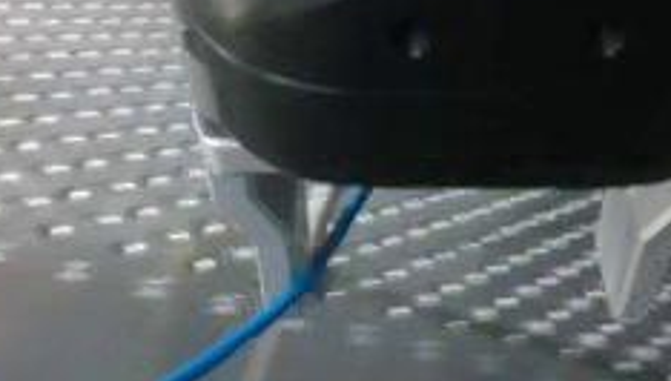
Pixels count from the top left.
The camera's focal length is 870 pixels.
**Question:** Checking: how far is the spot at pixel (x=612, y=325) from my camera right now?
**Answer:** Somewhere near 294mm.

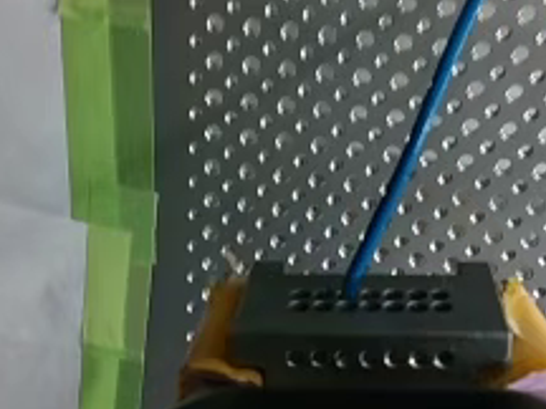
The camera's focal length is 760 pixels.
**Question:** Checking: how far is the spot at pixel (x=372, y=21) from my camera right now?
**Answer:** Somewhere near 386mm.

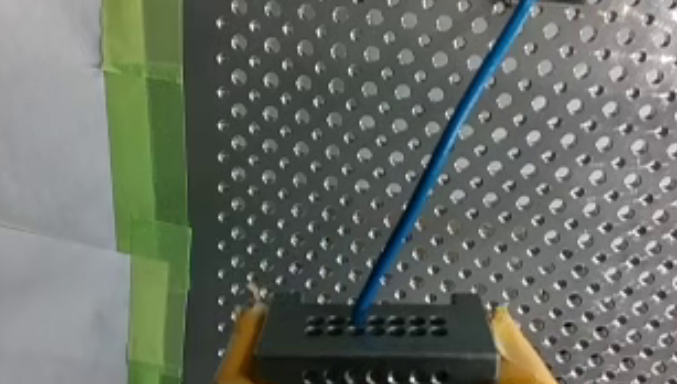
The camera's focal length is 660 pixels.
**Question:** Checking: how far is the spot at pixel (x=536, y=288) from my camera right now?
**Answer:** Somewhere near 415mm.

